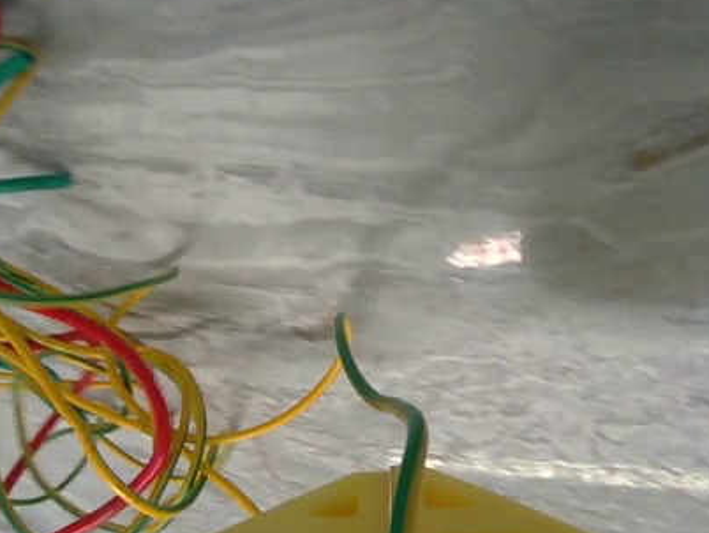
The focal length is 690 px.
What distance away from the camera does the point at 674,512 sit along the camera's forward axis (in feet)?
0.385

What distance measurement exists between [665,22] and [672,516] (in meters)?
0.084

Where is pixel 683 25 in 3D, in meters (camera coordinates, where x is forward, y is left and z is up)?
(0.077, -0.038, 0.028)

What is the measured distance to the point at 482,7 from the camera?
0.087 m

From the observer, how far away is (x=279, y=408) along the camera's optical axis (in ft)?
0.514

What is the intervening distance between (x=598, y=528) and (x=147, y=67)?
11.8 centimetres

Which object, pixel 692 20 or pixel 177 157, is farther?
pixel 177 157

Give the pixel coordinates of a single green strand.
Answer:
(376, 401)

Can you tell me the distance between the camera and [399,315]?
0.405 ft

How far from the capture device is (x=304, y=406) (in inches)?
5.87

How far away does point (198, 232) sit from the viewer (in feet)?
0.451

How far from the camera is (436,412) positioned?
0.434 ft

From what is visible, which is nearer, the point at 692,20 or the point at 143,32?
the point at 692,20

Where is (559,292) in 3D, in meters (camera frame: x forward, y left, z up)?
(0.105, -0.032, -0.004)

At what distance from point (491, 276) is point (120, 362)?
8.3 centimetres

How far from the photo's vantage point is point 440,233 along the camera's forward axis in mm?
110

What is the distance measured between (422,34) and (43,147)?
9.3 cm

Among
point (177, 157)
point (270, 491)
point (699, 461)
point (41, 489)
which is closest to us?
point (699, 461)
